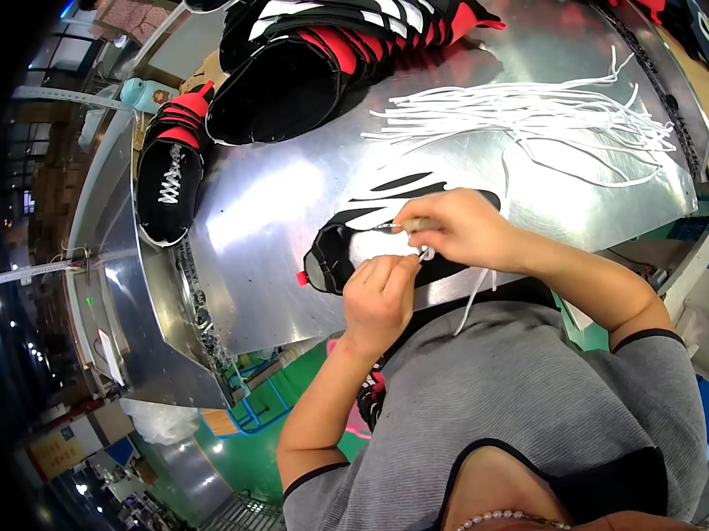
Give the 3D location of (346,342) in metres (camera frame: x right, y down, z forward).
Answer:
(-0.011, 0.090, 0.313)

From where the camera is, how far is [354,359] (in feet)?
1.008

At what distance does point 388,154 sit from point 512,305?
0.987 ft

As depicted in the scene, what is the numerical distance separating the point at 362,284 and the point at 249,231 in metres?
0.267

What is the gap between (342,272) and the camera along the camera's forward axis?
351 millimetres

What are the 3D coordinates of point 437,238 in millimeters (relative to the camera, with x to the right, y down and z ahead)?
(79, -26, 251)

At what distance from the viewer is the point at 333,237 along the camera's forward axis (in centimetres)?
36.7

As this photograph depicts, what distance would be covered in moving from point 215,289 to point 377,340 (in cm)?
37.9

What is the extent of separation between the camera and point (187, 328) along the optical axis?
0.499 meters

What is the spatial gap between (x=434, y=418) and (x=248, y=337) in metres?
0.396

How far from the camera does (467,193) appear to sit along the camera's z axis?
22.3cm

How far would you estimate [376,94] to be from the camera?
0.351 meters

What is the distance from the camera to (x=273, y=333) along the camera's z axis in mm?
457

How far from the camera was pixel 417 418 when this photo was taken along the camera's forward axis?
19.4 cm

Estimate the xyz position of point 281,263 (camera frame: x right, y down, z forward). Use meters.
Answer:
(-0.121, -0.003, 0.437)

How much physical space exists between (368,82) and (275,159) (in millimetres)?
196

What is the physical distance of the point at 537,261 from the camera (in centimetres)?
20.4

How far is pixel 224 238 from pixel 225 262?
0.045 meters
